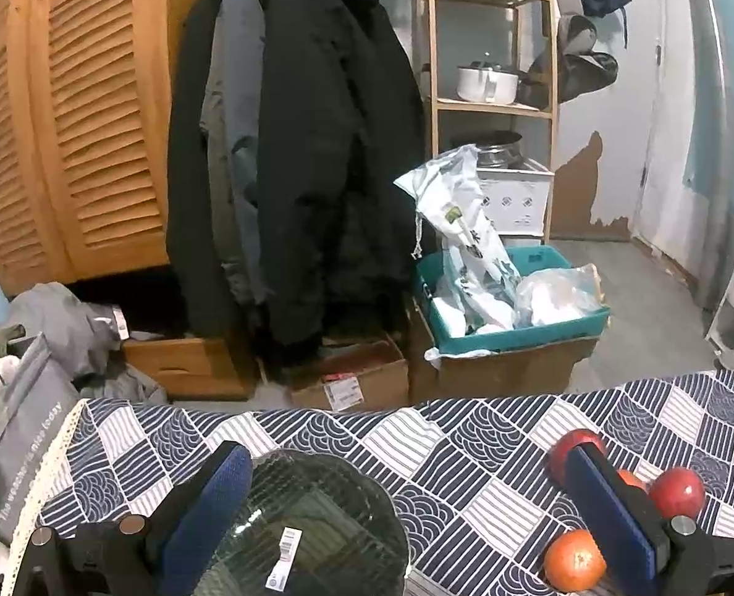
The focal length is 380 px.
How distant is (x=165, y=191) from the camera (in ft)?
2.14

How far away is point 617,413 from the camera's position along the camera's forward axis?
409mm

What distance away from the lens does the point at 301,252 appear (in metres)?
0.62

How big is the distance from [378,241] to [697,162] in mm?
1678

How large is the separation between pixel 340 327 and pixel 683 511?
856 millimetres

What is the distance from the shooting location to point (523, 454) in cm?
39.2

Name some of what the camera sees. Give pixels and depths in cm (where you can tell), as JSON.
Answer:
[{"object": "wooden shelf", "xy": [492, 107], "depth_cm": 74.8}, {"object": "dark glass plate", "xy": [298, 566]}, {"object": "grey bag", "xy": [13, 443]}, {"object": "patterned tablecloth", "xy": [471, 511], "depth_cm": 32.7}]

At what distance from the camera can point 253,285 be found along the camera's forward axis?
66.4 centimetres

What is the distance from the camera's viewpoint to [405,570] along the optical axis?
288 millimetres

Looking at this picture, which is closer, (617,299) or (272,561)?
(272,561)

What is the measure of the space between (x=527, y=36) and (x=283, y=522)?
125.7 cm

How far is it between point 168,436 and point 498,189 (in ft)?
2.62

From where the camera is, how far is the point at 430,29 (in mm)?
666

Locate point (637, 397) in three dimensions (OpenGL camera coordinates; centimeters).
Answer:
(37.8, -13.3, -41.9)

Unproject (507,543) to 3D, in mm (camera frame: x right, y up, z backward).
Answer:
(136, -244, -300)

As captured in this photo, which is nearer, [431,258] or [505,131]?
[431,258]

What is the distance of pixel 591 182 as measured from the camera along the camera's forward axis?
62.13 inches

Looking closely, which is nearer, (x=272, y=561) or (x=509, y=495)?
(x=272, y=561)
